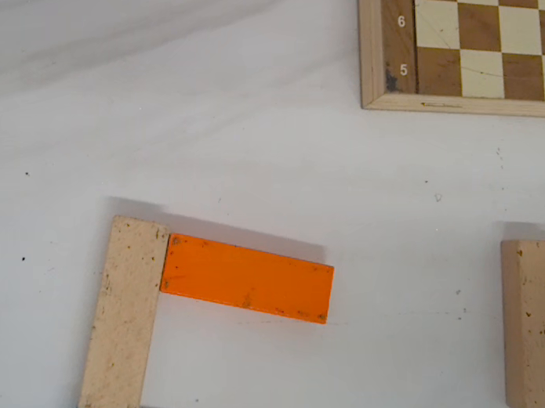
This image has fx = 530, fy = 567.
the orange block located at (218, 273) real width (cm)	2.8
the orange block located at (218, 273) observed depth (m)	0.270
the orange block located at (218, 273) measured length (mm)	88
